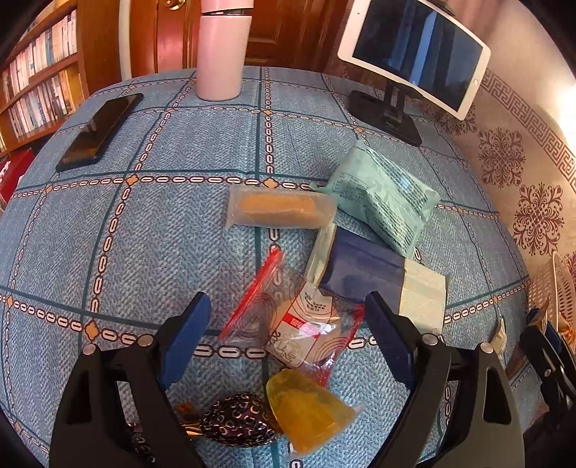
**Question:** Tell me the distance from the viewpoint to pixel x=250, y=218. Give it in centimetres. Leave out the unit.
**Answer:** 14.4

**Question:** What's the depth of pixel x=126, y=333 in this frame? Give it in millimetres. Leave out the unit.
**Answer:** 99

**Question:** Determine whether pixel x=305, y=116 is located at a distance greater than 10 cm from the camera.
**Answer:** Yes.

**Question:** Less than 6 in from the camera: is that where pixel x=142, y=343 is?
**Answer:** Yes.

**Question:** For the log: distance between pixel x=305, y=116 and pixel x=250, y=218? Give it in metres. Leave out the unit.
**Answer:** 0.191

